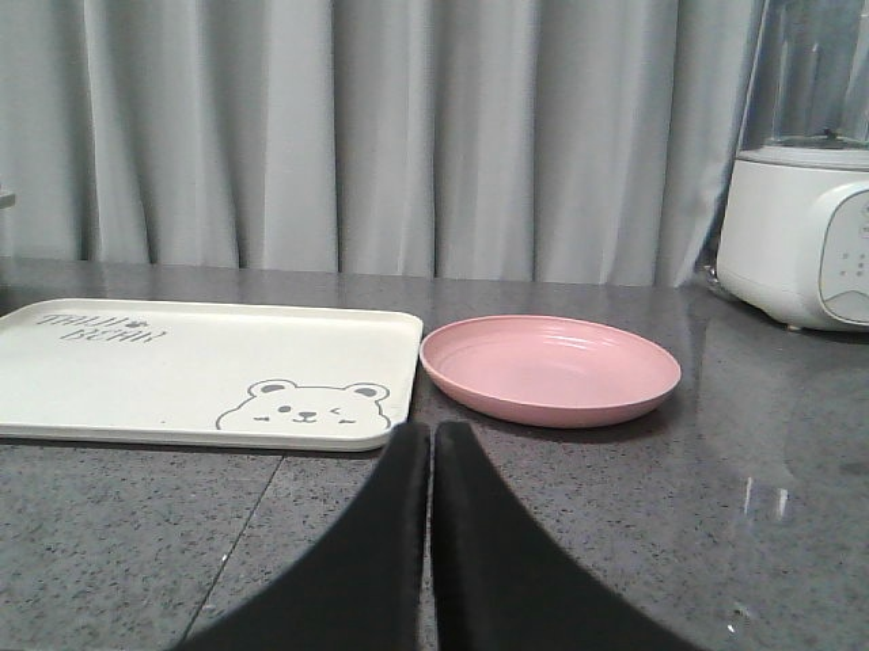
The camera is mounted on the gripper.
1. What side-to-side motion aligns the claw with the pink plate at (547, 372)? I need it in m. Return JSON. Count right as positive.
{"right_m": 0.099}
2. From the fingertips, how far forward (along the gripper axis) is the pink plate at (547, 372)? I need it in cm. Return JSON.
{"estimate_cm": 39.2}
